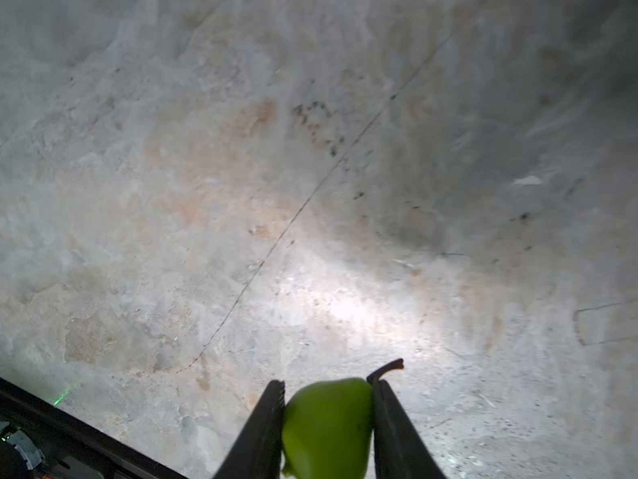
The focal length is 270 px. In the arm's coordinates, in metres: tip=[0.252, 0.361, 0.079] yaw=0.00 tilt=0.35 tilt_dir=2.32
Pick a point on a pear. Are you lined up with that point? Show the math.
Pear: at (327, 415)
Where the gripper would land: (323, 395)
Offset right in the picture ≈ 0.004 m
Offset up in the picture ≈ 0.002 m
Picture right, in the arm's axes = (cos(yaw), sin(yaw)) = (cos(0.00), sin(0.00)) = (1.000, 0.000)
Picture up, in the arm's axes = (-sin(yaw), cos(yaw)) = (0.000, 1.000)
Move = offset right · picture right + offset up · picture up = 0.004 · (1.000, 0.000) + 0.002 · (0.000, 1.000) = (0.004, 0.002) m
Target = tip + move = (0.252, 0.361) + (0.004, 0.002) = (0.256, 0.363) m
Distance to move = √(0.004² + 0.002²) = 0.004 m
Lined up (within 0.02 m)? 0.004 < 0.02, so yes
